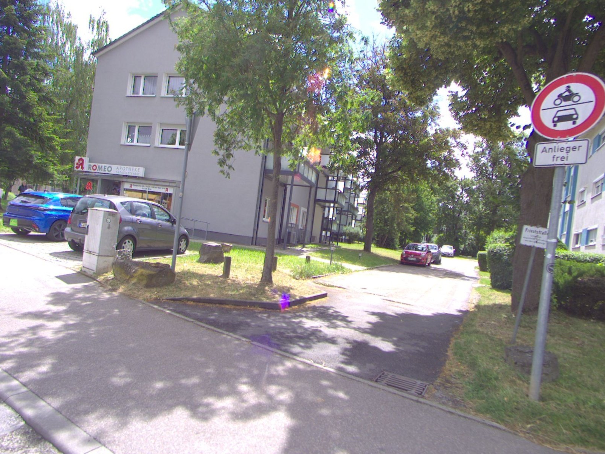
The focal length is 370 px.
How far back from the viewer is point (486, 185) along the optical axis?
58.7 m

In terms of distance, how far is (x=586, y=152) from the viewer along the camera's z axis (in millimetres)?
3522

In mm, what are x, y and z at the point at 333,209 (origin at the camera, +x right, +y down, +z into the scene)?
(3160, -1682, 38984)

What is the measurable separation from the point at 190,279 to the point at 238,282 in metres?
1.32

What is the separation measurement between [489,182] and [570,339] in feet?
190

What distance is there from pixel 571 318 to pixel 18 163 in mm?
25687

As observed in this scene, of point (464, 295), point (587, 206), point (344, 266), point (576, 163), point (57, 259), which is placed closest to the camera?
point (576, 163)

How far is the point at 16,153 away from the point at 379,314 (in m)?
22.1

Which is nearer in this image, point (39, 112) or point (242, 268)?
point (242, 268)

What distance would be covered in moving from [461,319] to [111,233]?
7.39 meters

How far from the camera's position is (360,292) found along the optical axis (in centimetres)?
1029

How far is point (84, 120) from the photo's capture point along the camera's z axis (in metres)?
29.1

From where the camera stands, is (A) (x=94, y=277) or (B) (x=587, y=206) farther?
(B) (x=587, y=206)

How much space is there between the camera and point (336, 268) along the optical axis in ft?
46.0

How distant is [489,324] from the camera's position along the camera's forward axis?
7387mm

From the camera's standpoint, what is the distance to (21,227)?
10.5m

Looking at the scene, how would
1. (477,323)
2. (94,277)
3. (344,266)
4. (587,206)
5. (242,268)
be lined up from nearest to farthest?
1. (94,277)
2. (477,323)
3. (242,268)
4. (344,266)
5. (587,206)

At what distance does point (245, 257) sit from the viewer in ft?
41.7

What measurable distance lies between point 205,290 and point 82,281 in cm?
216

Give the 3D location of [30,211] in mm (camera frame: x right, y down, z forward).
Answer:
(-7966, -431, 10553)

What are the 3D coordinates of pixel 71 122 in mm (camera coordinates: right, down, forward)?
(-18936, -8280, 29959)

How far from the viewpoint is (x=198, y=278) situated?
768 centimetres
